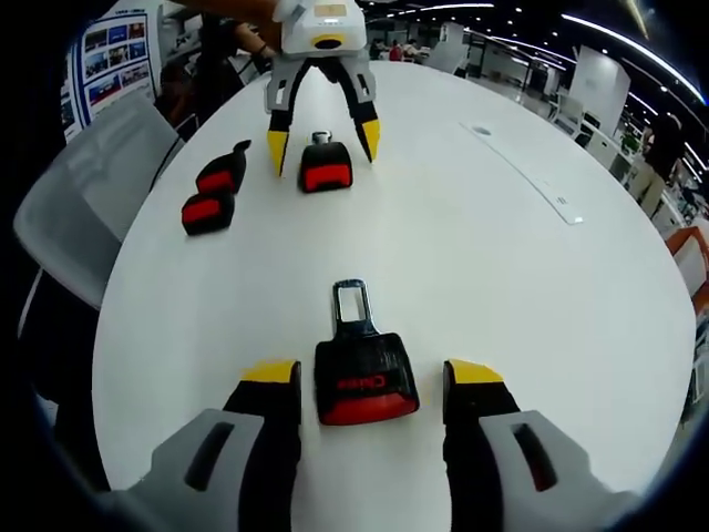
Calculate the distance from point <291, 278> to point <431, 407>. In centimetres, please. No need to be exact. Write numbers in words.
thirteen centimetres
Estimate depth: point <519, 347>. In centimetres, please. No need to be exact. Write numbers in words.
fourteen centimetres
How far from the camera would you say point <431, 407> is (centimetres)? No need to be exact. Write numbers in words.
twelve centimetres
camera to point <335, 432> distance pls
In centimetres, please. No need to be exact. Write numbers in words.
eleven centimetres
Compute the depth of point <383, 213> in camera coordinates. In centimetres, please. No need to be exact. Write numbers in words.
twenty-one centimetres
Nearer to camera: point <291, 278>, or point <516, 224>?
point <291, 278>
How far do you reckon point <383, 213> is from point <422, 416> (centimetres)? No need to be exact. Write numbers in words.
seventeen centimetres
Report the depth value at point <422, 416>. In centimetres, please. No need to be exact. Write numbers in words.
twelve centimetres
